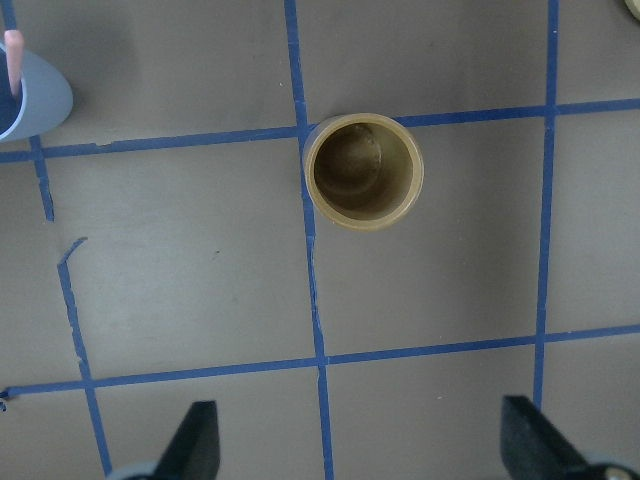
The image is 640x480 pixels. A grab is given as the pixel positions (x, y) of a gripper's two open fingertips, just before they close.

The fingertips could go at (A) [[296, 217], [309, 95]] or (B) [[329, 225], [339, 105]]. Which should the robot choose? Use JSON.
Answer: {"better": "B", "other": "slips"}

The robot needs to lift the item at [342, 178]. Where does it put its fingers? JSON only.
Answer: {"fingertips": [[337, 205], [355, 110]]}

